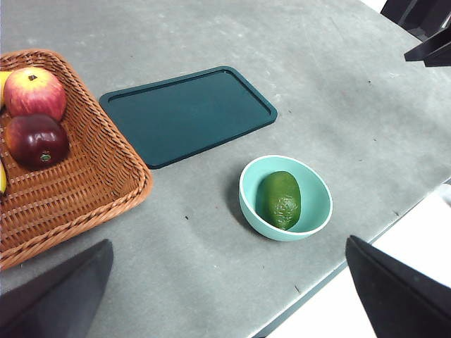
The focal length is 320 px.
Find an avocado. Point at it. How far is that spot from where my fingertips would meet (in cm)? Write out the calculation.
Where the fingertips would meet: at (233, 246), depth ≈ 12.3 cm
Avocado: at (282, 199), depth ≈ 39.7 cm
Forward = object depth − fingertip depth = 39.7 − 12.3 = 27.4 cm
Right of the fingertips ≈ 6.3 cm
Down from the fingertips ≈ 0.8 cm
Distance = √(forward² + right² + down²) = √(27.4² + 6.3² + 0.8²) = 28.1 cm
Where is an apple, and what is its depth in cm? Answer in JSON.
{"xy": [34, 92], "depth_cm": 38.2}
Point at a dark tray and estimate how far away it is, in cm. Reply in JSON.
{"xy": [187, 113], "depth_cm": 51.8}
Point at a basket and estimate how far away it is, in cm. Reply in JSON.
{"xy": [92, 183], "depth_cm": 39.4}
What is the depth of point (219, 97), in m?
0.56
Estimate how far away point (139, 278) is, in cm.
34.6
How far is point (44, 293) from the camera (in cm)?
8.4
